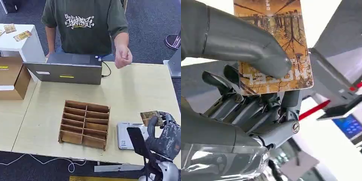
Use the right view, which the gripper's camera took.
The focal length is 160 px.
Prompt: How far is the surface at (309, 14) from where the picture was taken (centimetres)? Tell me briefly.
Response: Looks like 50.5 cm.

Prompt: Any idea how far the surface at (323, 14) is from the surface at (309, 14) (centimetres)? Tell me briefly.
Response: About 8.2 cm.

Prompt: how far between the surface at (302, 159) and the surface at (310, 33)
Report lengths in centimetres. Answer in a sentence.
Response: That's roughly 119.0 cm.

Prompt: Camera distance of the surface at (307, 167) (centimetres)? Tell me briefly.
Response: About 133.8 cm.

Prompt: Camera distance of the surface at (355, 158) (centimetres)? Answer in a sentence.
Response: It's 297.6 cm away.

